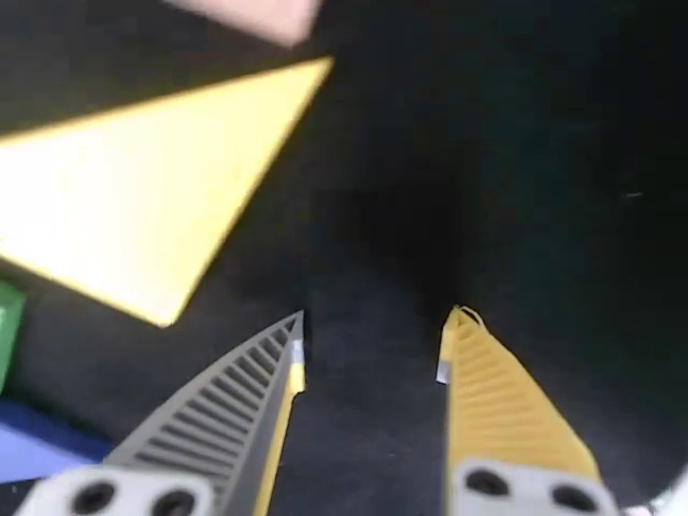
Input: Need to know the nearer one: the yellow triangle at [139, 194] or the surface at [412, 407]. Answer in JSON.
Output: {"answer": "yellow triangle at [139, 194]"}
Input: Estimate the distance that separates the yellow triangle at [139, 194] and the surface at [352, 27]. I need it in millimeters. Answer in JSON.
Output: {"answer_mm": 62}
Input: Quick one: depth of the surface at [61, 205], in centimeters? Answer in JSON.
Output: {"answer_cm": 12}
